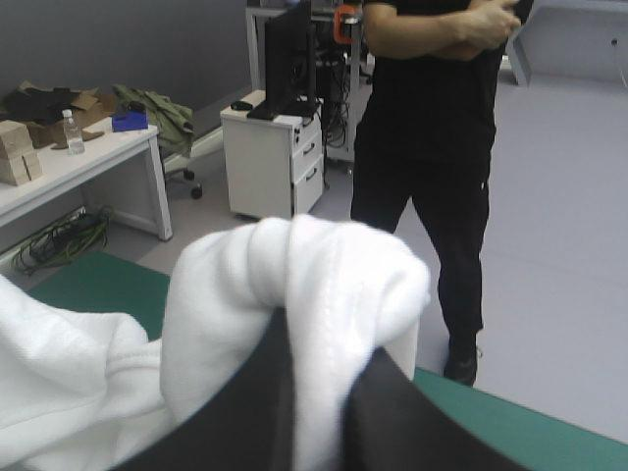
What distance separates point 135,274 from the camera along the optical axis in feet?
3.329

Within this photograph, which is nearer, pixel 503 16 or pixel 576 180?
pixel 503 16

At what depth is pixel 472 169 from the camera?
1.330m

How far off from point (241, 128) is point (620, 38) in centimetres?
324.6

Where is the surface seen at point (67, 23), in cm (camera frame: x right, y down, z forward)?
(-128.5, -99.2, 255.8)

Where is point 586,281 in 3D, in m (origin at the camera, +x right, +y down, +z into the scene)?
(1.177, 0.295, 2.109)

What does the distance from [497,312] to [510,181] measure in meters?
1.227

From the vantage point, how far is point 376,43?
123.4 cm

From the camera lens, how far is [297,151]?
2.497 m

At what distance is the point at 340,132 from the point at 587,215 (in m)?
1.622

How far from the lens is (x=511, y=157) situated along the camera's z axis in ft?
10.413

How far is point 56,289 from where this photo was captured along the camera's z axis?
97.9 cm

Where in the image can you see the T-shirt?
(293, 285)

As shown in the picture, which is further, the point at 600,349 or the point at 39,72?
the point at 39,72

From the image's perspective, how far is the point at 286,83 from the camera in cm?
247.6

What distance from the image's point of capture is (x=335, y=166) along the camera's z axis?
330.6 centimetres

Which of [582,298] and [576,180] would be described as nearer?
[582,298]

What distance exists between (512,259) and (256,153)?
4.398ft
